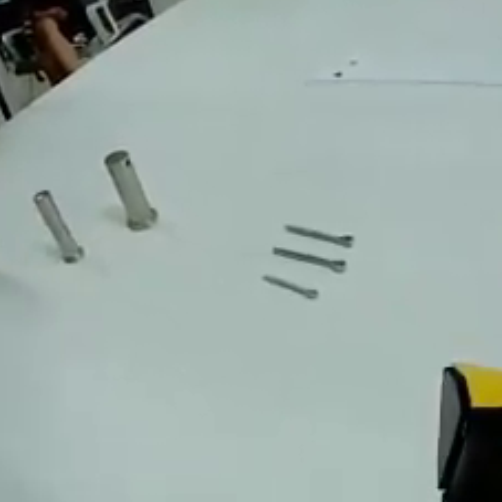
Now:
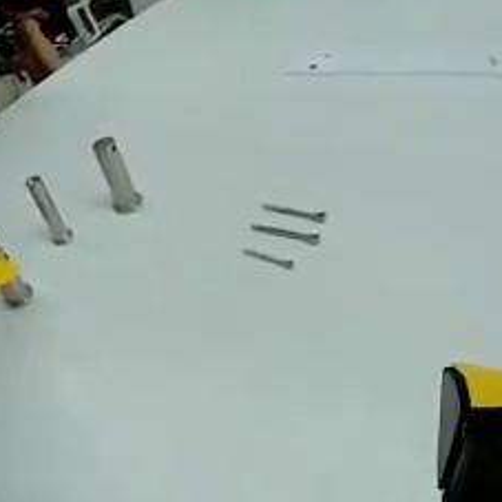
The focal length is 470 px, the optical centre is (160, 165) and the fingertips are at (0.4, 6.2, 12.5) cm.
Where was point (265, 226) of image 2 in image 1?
[288, 249]
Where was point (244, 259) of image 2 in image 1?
[265, 286]
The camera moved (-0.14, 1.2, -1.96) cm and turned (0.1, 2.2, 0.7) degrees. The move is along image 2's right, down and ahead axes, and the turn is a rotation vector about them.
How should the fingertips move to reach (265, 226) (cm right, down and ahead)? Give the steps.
Same point in image 1: (288, 249)
Lens distortion: too large to triangulate
Depth: about 33.4 cm
Right of the camera: about 7.6 cm
Down from the camera: about 4.4 cm
Offset = (right, down, depth) - fingertips = (7.6, 4.4, 33.4) - (0.4, 6.2, 12.5) = (7.2, -1.8, 20.9) cm
Between the fingers? no
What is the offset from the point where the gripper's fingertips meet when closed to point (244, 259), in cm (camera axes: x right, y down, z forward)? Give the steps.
Same point in image 1: (265, 286)
Lens distortion: small
Corrected for the turn = (265, 286) rotated by (-0.1, -2.2, -0.7) degrees = (248, 285)
Parallax in y = 285 - 259 = 26 px
Pixels from centre = 285 - 165 = 120 px
Depth = (focal length * move down - pixels from centre * move ahead) / parallax = (470 * 1.2 - 120 * (-1.96)) / 26 = (564 - (-235.2)) / 26 = 799.2 / 26 = 30.7 cm
Right of the camera: about 5.6 cm
Down from the camera: about 6.3 cm
Offset = (right, down, depth) - fingertips = (5.6, 6.3, 30.7) - (0.4, 6.2, 12.5) = (5.2, 0.1, 18.2) cm
Between the fingers? no
